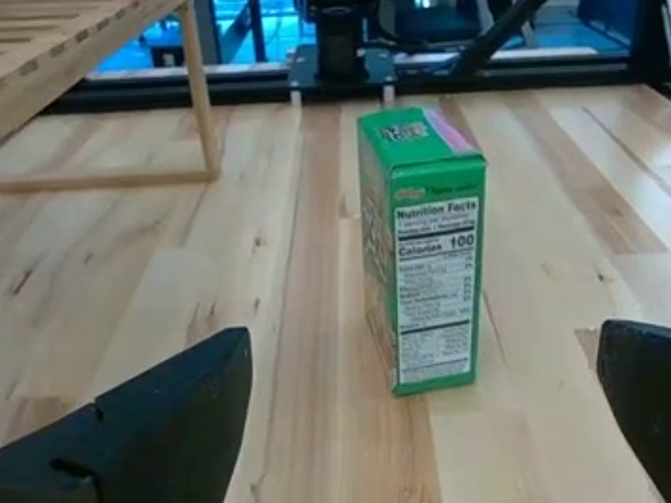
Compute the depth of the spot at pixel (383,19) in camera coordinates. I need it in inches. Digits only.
27.5
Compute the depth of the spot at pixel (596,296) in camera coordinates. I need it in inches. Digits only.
15.2
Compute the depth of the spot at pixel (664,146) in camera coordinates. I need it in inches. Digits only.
23.2
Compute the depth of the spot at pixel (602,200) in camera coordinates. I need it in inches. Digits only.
19.6
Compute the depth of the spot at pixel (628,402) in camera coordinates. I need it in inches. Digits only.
3.7
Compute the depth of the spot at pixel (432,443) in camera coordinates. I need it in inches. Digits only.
11.6
